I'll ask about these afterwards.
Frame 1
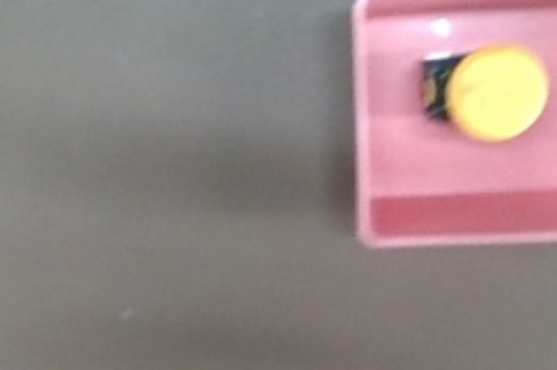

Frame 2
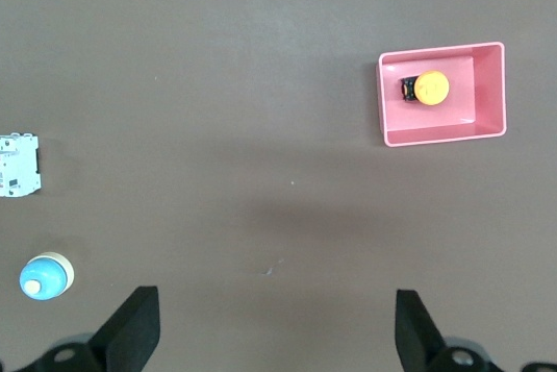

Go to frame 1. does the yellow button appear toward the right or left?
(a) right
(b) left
a
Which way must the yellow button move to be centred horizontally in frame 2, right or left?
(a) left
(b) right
a
